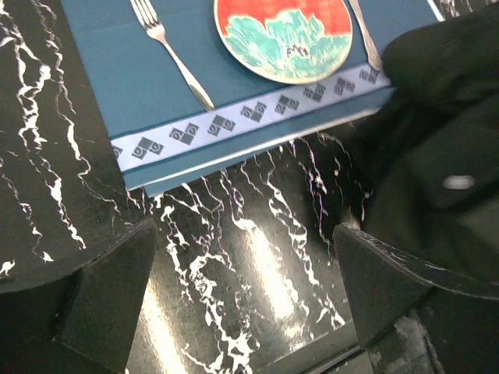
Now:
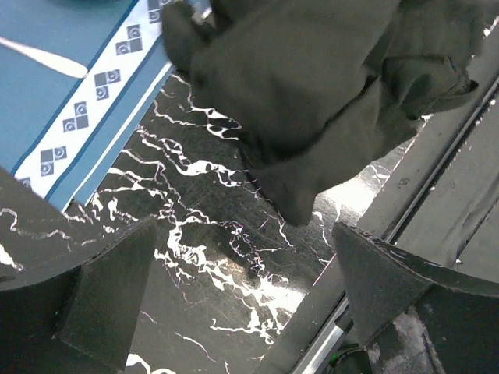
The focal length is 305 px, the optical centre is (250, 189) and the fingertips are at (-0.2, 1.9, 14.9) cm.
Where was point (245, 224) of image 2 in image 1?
[254, 285]
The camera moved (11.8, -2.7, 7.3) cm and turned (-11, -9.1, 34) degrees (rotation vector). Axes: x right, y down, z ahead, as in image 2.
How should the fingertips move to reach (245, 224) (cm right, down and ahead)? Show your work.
Same point in image 1: (254, 285)
Lens distortion: small
Without the rotation = (254, 285) rotated by (11, 9.1, -34) degrees = (335, 196)
Disparity in x = 335 - 245 = 90 px
Pixels from centre = 335 - 250 = 85 px
Depth = (focal length · move right - pixels from centre · move ahead) / disparity = (305 · 11.8 - 85 · 7.3) / 90 = (3599 - 620.5) / 90 = 2978.5 / 90 = 33.1 cm
Right of the camera = (x - centre x) · depth / focal length = (245 - 250) · 33.1 / 305 = -0.5 cm
Down from the camera = (y - centre y) · depth / focal length = (224 - 189) · 33.1 / 305 = 3.8 cm
From the fingertips = (right, down, depth) - fingertips = (-0.5, 3.8, 33.1) - (-0.2, 1.9, 14.9) = (-0.3, 1.9, 18.2) cm
Is that point where the fingertips would close? no
